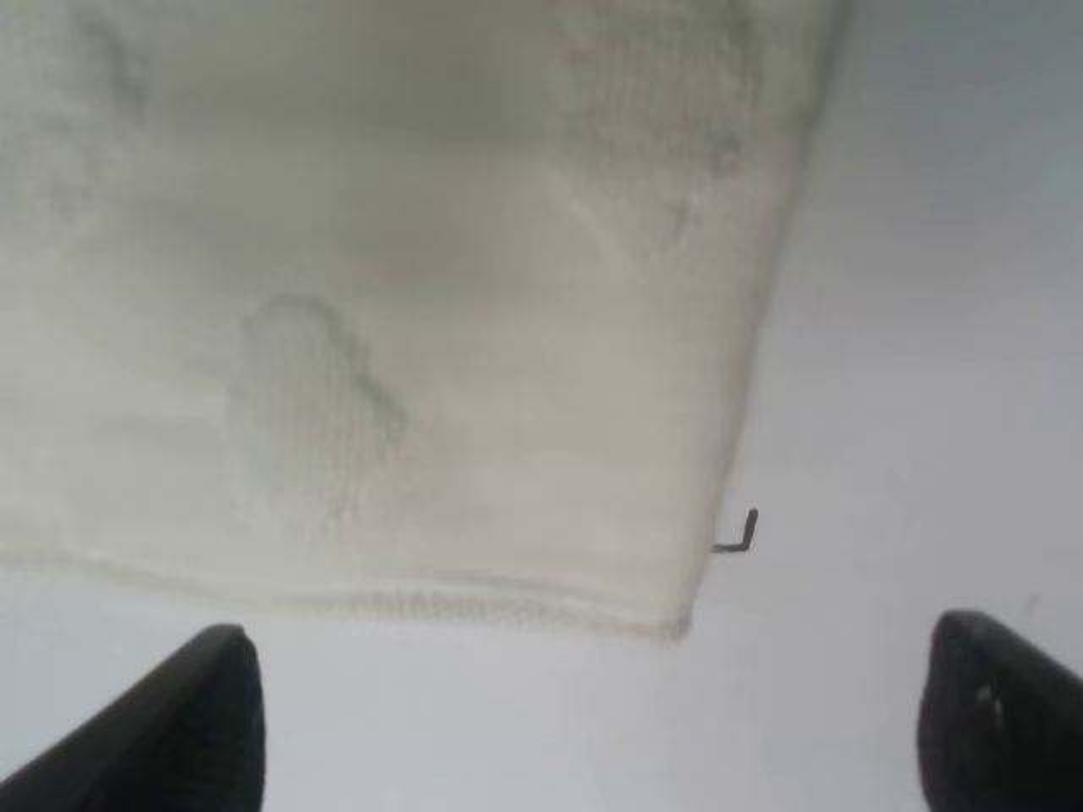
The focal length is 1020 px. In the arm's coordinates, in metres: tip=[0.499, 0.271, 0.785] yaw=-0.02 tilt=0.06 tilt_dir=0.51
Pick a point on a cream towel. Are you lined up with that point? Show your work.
Cream towel: pixel (391, 288)
Spot straight below the gripper: (553, 481)
Error right in the picture ≈ -0.025 m
Error up in the picture ≈ 0.034 m
Picture right, in the arm's axes = (cos(yaw), sin(yaw)) = (cos(-0.02), sin(-0.02)) = (1.000, -0.020)
Picture up, in the arm's axes = (-sin(yaw), cos(yaw)) = (0.020, 1.000)
Move = error right · picture right + error up · picture up = -0.025 · (1.000, -0.020) + 0.034 · (0.020, 1.000) = (-0.024, 0.035) m
Goal = tip + move = (0.499, 0.271) + (-0.024, 0.035) = (0.475, 0.306) m
Distance to move = √((-0.024)² + 0.035²) = 0.042 m
Lined up (within 0.02 m)? 0.042 ≥ 0.02, so no
